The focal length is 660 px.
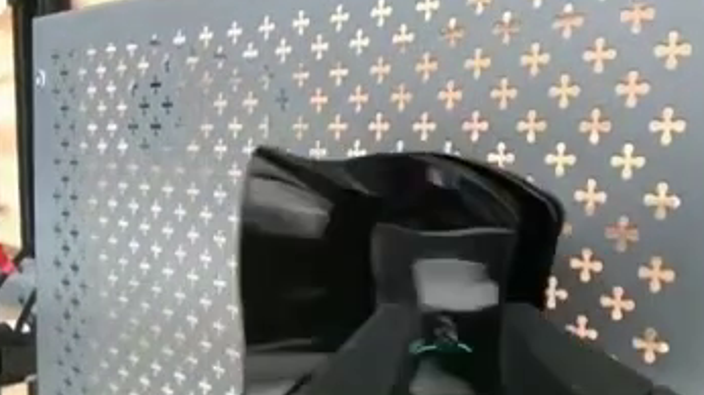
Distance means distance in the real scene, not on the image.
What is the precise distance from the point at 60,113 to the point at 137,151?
0.215 feet

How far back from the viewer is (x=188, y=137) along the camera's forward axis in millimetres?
251

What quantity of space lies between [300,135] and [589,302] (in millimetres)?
104

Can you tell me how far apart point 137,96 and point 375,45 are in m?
0.123

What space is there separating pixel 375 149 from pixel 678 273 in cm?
8.9

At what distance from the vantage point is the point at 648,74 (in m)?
0.138

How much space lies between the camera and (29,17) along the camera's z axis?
0.638 meters

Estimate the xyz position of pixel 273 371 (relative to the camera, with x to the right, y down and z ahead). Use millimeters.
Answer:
(-17, 39, 149)

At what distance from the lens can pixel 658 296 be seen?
0.138m

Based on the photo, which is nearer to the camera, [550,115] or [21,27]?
[550,115]

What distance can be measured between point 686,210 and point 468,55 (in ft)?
0.216

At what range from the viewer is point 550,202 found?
0.398 ft

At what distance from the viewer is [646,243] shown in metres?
0.139

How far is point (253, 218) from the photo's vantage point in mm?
152

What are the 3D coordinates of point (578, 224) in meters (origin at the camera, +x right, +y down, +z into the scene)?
(0.053, 0.006, 0.150)

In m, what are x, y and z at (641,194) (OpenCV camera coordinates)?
(0.063, -0.001, 0.140)

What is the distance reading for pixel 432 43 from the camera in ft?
0.577

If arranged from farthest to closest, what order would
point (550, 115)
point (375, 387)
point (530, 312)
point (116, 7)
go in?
point (116, 7)
point (550, 115)
point (530, 312)
point (375, 387)

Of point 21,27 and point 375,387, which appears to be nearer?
point 375,387

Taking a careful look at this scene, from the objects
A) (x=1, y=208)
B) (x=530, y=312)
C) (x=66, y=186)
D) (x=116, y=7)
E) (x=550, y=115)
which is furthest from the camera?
(x=1, y=208)

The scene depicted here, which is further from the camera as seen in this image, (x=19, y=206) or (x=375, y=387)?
(x=19, y=206)

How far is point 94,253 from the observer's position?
0.980ft

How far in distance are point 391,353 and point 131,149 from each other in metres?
0.217
